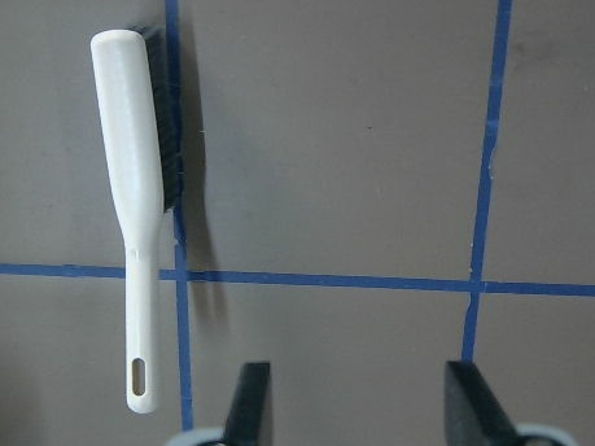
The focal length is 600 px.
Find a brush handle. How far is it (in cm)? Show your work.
Pixel: (119, 49)
Endpoints: (118, 31), (156, 405)
Size in pixels = sqrt((156 - 118)^2 + (405 - 31)^2) = 376 px
Physical size: about 26.9 cm
Depth = focal length * physical size / size in pixels = 600 * 26.9 / 376 = 42.9 cm
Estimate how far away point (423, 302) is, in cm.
49.8
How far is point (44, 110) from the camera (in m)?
0.473
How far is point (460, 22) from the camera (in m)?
0.437
